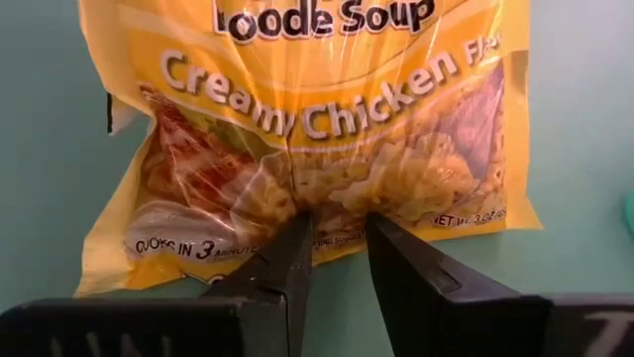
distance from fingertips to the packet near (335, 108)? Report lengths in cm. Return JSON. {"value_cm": 4.2}
